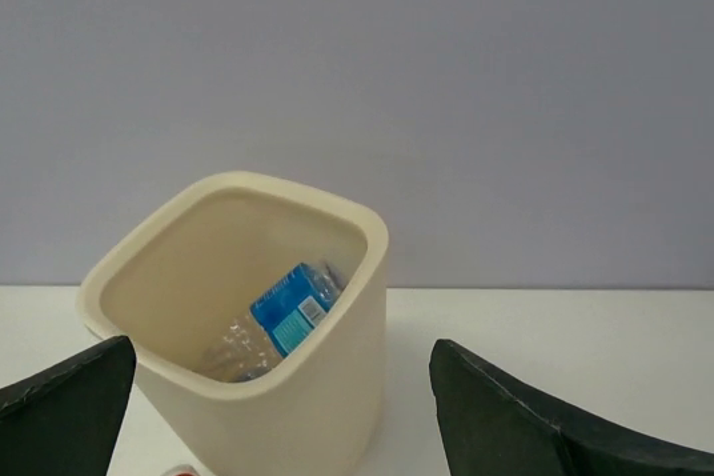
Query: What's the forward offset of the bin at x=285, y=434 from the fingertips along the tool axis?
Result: roughly 7.5 cm
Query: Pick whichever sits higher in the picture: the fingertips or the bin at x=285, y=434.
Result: the fingertips
